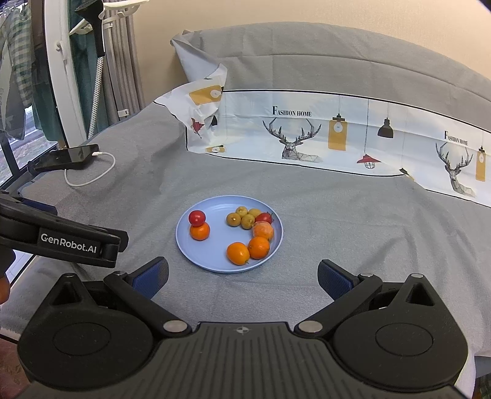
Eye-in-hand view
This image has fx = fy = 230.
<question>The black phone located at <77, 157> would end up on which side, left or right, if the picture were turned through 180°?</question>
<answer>right</answer>
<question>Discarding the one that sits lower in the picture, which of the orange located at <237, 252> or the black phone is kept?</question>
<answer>the black phone</answer>
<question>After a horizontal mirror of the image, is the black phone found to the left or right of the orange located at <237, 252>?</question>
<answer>right</answer>
